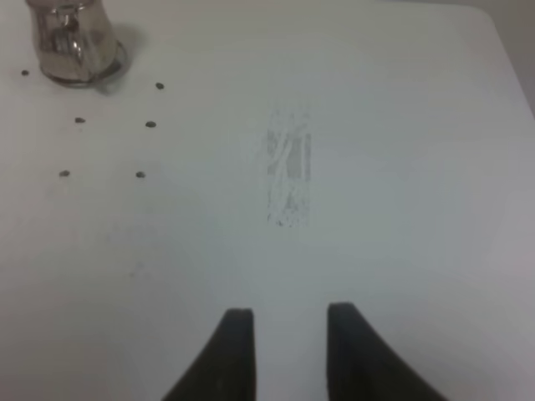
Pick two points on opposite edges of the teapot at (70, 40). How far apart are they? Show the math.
Real span ≈ 8.1 cm
Edge pixels: (34, 47), (115, 32)
Span in the image = √((115 − 34)² + (47 − 32)²) = 82 px
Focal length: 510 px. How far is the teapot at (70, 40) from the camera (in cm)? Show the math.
Distance from the camera = focal length × real span / span in the image = 510 × 8.1 / 82 = 50.4 cm
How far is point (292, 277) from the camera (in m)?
0.419
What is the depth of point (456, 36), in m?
0.648
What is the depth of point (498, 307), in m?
0.411
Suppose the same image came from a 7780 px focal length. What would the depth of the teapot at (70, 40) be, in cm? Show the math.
Distance from the camera = focal length × real span / span in the image = 7780 × 8.1 / 82 = 768.5 cm
